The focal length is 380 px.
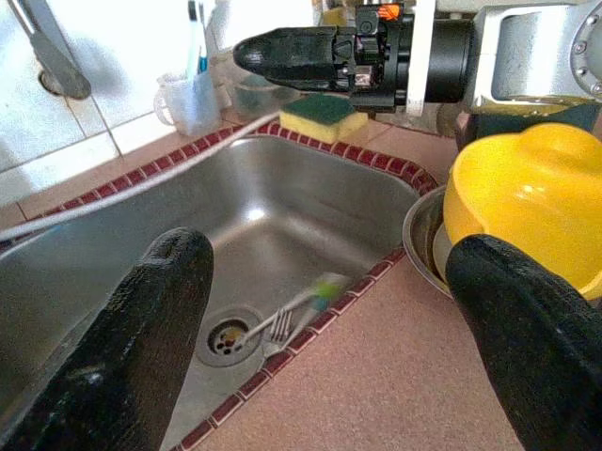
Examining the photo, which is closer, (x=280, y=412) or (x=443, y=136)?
(x=280, y=412)

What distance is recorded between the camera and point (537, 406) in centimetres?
6.8

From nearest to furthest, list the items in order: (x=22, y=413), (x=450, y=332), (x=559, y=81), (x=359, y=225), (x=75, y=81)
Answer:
(x=22, y=413), (x=559, y=81), (x=450, y=332), (x=75, y=81), (x=359, y=225)

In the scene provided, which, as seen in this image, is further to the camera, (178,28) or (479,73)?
(178,28)

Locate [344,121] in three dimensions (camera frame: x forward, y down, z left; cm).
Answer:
(45.6, -12.0, -5.1)

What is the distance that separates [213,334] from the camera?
0.46 meters

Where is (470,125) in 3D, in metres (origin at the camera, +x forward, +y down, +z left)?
(0.315, -0.080, -0.140)

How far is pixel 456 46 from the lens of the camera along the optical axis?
0.21 m

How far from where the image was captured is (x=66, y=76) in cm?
38.2

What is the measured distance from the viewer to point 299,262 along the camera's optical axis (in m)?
0.53

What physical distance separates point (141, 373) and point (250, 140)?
0.48m

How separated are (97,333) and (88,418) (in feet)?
0.04

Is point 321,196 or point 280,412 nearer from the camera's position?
point 280,412

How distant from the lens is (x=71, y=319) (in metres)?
0.44

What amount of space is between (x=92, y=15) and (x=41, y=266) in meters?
0.29

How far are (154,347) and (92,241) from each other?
0.43 m

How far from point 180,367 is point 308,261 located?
1.473ft

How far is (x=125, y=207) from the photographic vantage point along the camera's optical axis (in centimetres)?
44.9

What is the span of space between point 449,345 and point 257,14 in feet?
1.78

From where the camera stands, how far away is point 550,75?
0.20 m

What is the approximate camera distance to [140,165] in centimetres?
48.8

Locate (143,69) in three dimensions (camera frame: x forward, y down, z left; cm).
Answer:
(49.8, -20.1, 20.9)

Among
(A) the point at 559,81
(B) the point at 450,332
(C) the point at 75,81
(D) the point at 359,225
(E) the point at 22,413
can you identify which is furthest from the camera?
(D) the point at 359,225
